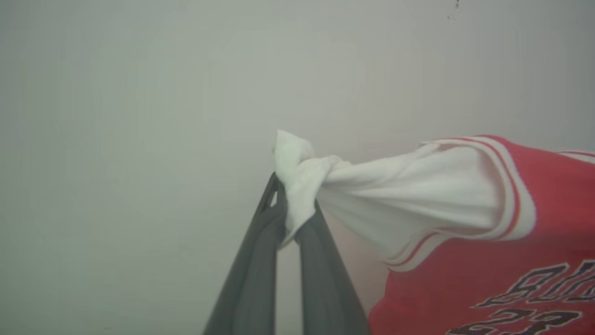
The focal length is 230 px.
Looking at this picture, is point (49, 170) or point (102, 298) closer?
point (49, 170)

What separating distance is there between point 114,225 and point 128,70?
24.2 cm

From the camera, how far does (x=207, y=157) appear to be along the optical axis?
0.318m

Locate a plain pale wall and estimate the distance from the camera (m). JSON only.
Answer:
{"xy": [140, 92], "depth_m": 0.304}

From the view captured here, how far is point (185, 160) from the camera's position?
1.049ft

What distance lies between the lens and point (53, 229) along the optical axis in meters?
0.367

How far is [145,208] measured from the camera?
34.6cm

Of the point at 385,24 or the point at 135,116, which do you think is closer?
the point at 135,116

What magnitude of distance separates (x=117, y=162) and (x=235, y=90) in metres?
0.198

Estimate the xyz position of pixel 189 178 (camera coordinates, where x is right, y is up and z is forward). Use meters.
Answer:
(-0.152, -0.026, 0.328)

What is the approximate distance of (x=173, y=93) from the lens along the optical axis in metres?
0.309

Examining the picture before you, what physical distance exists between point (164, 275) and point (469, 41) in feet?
2.171

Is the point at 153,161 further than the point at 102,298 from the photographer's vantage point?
No

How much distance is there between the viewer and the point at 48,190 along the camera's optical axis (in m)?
0.344

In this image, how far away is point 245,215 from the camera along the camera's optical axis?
0.343m

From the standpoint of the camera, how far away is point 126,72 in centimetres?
30.5

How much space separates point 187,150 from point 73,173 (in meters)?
0.188

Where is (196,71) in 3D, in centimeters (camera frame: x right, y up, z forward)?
(-13.7, 12.3, 31.6)

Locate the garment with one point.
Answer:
(465, 196)
